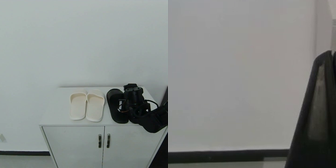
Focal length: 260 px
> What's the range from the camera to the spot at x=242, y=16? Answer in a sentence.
From where the picture was taken, the spot at x=242, y=16 is about 539 millimeters away.
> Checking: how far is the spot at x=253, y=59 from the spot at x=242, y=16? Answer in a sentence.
The straight-line distance between the spot at x=253, y=59 and the spot at x=242, y=16 is 105 millimeters.
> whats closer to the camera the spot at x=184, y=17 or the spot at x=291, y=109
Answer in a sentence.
Weighing the spot at x=184, y=17 against the spot at x=291, y=109 for camera distance, the nearer is the spot at x=184, y=17.
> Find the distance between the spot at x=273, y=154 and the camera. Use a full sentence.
The distance between the camera and the spot at x=273, y=154 comes out to 823 millimeters.
